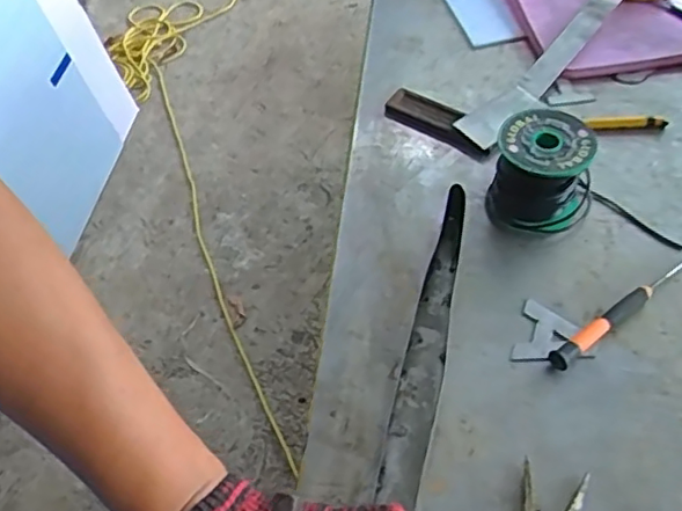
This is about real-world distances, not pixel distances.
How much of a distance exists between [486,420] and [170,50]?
1.84m

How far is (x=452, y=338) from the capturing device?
0.49 m

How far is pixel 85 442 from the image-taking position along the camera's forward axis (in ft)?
1.10

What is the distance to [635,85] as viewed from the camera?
0.67m

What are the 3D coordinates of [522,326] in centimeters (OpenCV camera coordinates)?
(13.0, 5.1, 49.2)

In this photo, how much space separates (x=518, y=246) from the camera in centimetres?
54.4

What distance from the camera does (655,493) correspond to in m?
0.41

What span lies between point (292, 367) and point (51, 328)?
103.0cm

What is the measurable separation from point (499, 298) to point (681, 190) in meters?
0.20

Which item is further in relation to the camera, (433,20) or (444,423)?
(433,20)

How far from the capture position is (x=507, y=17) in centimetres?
73.1

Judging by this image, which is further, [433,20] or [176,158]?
[176,158]

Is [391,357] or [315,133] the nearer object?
[391,357]

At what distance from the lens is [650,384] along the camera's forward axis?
45.9 cm

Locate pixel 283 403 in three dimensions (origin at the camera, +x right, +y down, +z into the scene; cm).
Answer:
(-11.0, 28.2, 128.6)

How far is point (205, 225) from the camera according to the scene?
1.61 m

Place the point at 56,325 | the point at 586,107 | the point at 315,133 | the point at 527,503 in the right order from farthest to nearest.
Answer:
1. the point at 315,133
2. the point at 586,107
3. the point at 527,503
4. the point at 56,325

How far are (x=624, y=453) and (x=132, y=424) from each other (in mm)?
296

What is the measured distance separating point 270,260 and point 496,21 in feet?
2.97

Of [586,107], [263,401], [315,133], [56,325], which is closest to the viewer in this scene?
[56,325]

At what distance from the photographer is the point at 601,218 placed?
0.56 meters

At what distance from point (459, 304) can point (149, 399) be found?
243mm

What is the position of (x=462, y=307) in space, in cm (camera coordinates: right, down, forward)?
(8.9, 3.8, 50.2)
